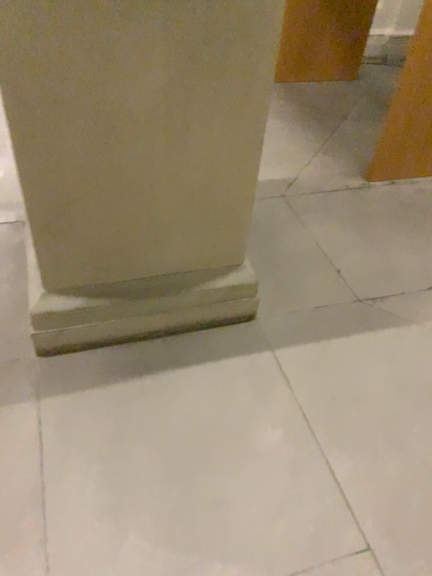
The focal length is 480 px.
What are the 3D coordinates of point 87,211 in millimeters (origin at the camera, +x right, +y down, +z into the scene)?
(-386, -213, 1447)

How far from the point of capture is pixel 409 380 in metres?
1.76

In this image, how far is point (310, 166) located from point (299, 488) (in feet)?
6.71

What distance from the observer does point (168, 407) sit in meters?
1.60

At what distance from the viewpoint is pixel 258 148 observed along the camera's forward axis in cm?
148

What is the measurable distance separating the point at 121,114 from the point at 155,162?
0.17 metres

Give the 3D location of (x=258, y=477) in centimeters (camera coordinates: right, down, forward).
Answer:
(13, 59, 144)

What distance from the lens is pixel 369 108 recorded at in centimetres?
371

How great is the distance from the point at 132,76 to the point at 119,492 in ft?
3.74

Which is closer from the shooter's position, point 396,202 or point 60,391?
point 60,391

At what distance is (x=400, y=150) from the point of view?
2.74m

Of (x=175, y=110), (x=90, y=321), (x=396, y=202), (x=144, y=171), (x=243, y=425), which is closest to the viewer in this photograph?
(x=175, y=110)

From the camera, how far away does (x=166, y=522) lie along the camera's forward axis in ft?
4.33

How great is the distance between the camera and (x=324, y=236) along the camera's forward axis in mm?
2398

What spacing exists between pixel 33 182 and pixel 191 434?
0.90 metres

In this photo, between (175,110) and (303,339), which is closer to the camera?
(175,110)

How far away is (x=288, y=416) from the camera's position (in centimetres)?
161

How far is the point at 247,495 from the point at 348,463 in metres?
0.34

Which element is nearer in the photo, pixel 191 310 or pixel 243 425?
pixel 243 425

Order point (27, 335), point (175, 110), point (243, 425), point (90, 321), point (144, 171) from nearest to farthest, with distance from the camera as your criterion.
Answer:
point (175, 110), point (144, 171), point (243, 425), point (90, 321), point (27, 335)

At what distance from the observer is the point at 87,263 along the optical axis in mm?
1575

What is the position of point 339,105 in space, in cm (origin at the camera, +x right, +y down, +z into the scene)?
(97, -136, 370)

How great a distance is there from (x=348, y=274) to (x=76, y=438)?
1.36m
